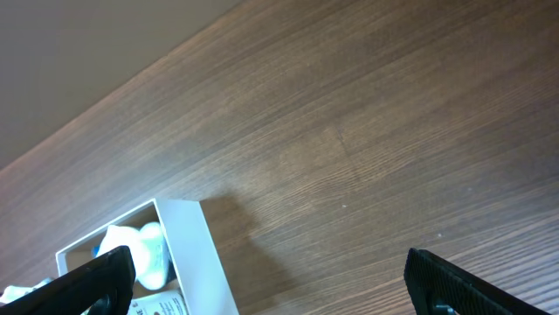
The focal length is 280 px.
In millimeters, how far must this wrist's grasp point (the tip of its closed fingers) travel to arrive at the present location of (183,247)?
307

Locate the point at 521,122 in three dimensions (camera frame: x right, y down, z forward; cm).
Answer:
(29.9, -4.1, 34.3)

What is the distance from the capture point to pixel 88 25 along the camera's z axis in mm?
430

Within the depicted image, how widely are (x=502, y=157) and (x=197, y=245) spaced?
16.09 inches

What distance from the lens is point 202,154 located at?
474 millimetres

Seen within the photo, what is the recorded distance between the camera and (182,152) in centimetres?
48.7

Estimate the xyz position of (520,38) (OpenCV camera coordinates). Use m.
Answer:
(0.313, -0.152, 0.361)

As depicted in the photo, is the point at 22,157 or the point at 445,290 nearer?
the point at 445,290

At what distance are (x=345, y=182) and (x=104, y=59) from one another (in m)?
0.461

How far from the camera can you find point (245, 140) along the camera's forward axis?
1.489 ft

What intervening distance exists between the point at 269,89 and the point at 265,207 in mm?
188

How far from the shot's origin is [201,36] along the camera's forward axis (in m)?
0.523

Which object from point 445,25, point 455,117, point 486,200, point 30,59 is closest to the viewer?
point 486,200

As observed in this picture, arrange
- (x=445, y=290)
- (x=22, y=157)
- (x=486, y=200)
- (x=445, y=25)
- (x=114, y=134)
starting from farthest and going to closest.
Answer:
(x=22, y=157) > (x=114, y=134) > (x=445, y=25) > (x=486, y=200) > (x=445, y=290)

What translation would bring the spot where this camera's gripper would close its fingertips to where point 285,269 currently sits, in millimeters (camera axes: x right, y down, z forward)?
(12, 123, 301)

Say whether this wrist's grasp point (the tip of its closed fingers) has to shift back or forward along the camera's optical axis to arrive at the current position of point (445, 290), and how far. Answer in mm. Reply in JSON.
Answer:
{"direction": "back", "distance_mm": 19}

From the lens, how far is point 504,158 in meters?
0.341

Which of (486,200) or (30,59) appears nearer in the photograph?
(486,200)

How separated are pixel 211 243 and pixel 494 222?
1.226ft

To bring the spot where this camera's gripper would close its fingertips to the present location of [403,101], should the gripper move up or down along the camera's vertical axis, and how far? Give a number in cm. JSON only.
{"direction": "up", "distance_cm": 11.0}

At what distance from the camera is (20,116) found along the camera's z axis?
52.7cm

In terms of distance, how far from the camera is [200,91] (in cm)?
50.0

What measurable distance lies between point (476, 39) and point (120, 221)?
539mm

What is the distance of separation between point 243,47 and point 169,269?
1.198 feet

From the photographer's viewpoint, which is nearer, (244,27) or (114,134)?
(244,27)

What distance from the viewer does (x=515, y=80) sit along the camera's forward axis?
354 mm

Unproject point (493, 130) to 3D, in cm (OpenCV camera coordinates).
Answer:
(27.1, -3.2, 35.0)
